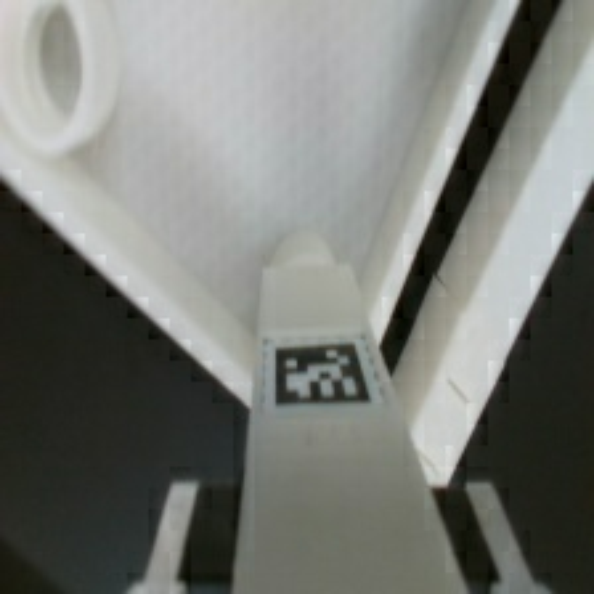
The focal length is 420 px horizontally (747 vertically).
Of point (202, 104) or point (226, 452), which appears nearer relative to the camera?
point (202, 104)

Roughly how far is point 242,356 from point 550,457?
0.153 m

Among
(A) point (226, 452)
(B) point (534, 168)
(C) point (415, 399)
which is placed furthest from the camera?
(A) point (226, 452)

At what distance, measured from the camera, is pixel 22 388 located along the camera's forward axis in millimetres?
184

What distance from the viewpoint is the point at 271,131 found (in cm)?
17.1

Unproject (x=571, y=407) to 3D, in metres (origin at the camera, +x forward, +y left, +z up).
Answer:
(0.201, -0.130, -0.031)

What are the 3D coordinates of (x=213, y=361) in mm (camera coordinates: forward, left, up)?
(156, 33, -15)

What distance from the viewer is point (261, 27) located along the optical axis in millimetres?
164

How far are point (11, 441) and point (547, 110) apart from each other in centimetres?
23.5

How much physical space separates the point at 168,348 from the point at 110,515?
0.182ft

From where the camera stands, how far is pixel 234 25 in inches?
6.42

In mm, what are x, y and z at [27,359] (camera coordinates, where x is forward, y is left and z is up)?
(182, 118, -16)

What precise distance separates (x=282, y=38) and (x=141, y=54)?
5.4 centimetres

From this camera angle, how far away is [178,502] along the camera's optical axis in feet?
0.279

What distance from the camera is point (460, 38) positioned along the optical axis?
0.536 ft

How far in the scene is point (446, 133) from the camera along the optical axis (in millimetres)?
146

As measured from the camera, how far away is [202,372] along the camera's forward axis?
188 millimetres

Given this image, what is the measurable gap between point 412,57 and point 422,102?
11 mm

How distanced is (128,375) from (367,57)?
12.8 centimetres

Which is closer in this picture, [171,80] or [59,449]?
[171,80]

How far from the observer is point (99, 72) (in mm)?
146

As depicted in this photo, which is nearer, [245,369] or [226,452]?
[245,369]

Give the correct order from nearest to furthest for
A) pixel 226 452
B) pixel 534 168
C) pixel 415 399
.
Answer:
pixel 534 168, pixel 415 399, pixel 226 452
